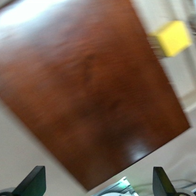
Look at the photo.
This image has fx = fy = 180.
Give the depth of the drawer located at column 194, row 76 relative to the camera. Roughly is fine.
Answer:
about 55 cm
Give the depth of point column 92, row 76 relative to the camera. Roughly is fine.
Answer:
about 30 cm
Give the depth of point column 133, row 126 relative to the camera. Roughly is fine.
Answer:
about 34 cm
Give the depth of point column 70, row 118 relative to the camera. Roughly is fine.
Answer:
about 32 cm
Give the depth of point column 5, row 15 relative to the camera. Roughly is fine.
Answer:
about 25 cm
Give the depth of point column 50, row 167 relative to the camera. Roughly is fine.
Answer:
about 58 cm
